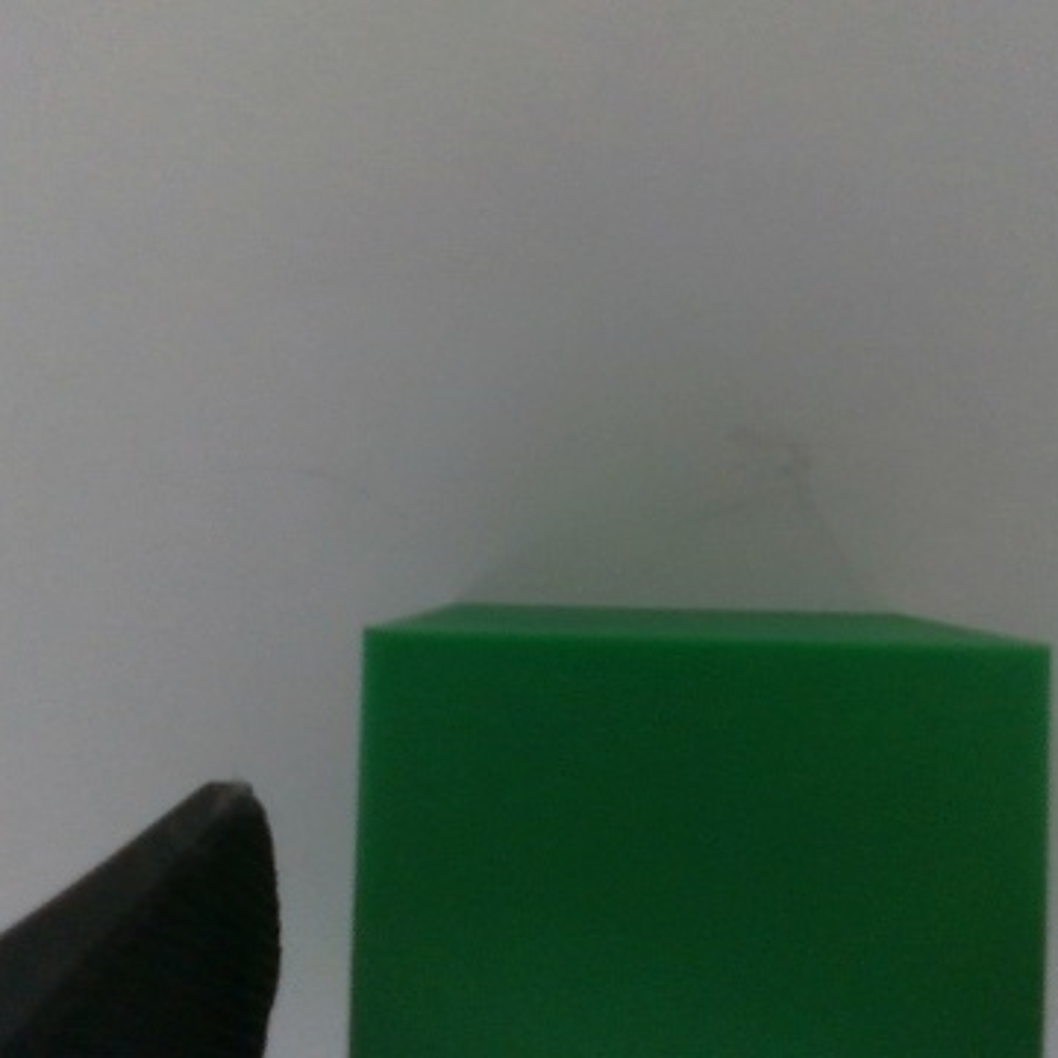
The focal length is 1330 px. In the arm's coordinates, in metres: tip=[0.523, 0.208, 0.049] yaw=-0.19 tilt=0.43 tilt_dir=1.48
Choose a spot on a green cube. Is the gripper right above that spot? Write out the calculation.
Green cube: pixel (706, 806)
Going straight down, the gripper lands at: (680, 880)
Gap right in the image: about 0.002 m
Gap up in the image: about 0.009 m
Image right, in the arm's axes = (cos(yaw), sin(yaw)) = (cos(-0.19), sin(-0.19)) = (0.982, -0.189)
Image up, in the arm's axes = (-sin(yaw), cos(yaw)) = (0.189, 0.982)
Move = gap right * image right + gap up * image up = 0.002 * (0.982, -0.189) + 0.009 * (0.189, 0.982) = (0.004, 0.008) m
New position = tip + move = (0.523, 0.208) + (0.004, 0.008) = (0.527, 0.216) m
Length of the move = sqrt(0.004^2 + 0.008^2) = 0.009 m
Lined up (within 0.02 m)? 0.009 < 0.02, so yes
